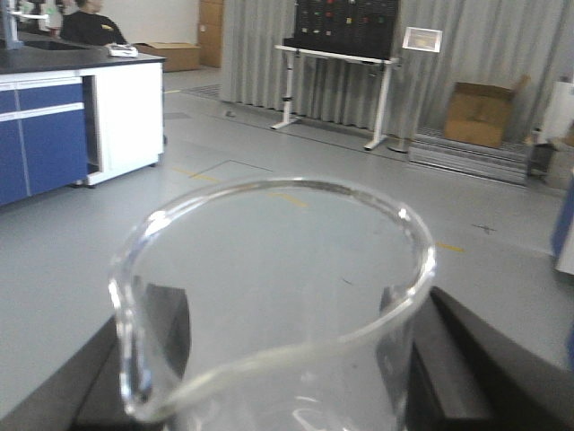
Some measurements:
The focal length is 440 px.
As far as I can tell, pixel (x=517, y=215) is 320 centimeters from the camera.
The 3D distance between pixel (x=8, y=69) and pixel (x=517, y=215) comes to 328 centimeters.
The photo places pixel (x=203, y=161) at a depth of 355 centimeters.
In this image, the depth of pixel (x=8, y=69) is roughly 219 centimeters.
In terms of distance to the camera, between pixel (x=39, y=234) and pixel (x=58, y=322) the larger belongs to pixel (x=39, y=234).
